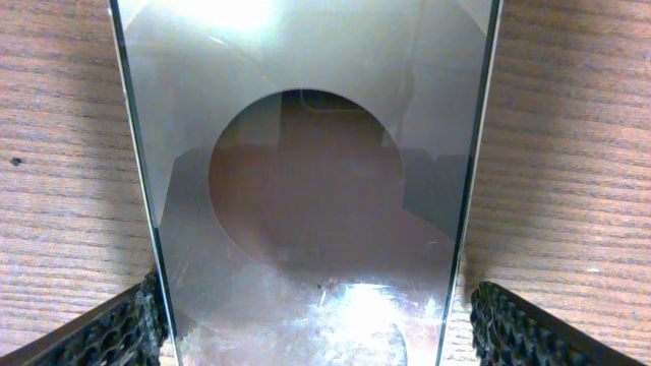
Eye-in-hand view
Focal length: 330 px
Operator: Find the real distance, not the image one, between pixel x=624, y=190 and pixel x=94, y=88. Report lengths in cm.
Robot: 14 cm
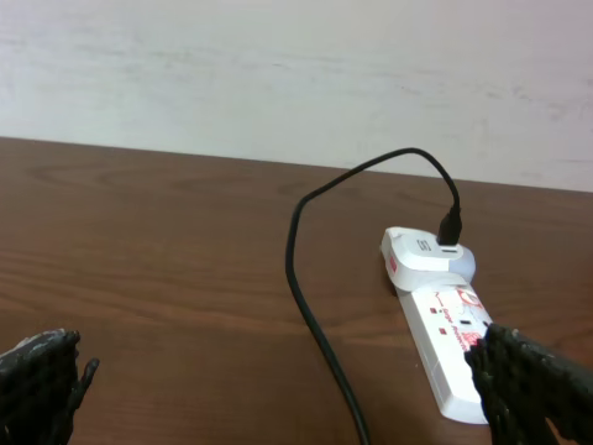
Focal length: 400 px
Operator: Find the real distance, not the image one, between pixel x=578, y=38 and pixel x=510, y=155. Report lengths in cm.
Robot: 16 cm
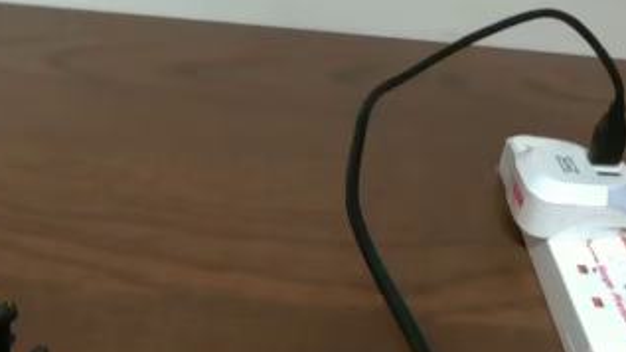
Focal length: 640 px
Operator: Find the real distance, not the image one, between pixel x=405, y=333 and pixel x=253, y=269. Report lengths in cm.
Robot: 8 cm
